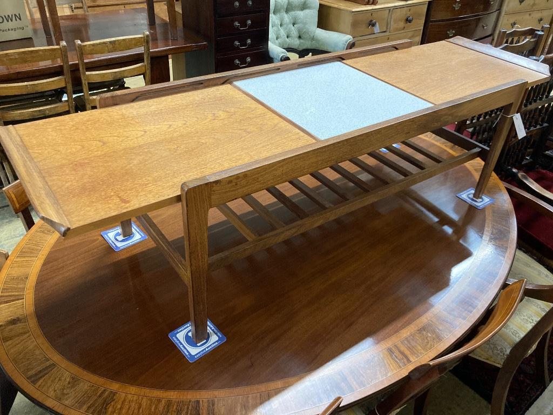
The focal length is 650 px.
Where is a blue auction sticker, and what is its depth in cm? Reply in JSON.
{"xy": [191, 345], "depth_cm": 173.1}
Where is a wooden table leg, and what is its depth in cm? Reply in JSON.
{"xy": [196, 255], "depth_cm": 154.9}
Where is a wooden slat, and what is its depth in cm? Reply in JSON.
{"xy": [335, 211], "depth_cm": 185.1}
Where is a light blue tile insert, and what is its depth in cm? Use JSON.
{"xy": [330, 98], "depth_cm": 194.7}
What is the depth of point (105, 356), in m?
1.685
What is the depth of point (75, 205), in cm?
145.6
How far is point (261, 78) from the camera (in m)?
2.070
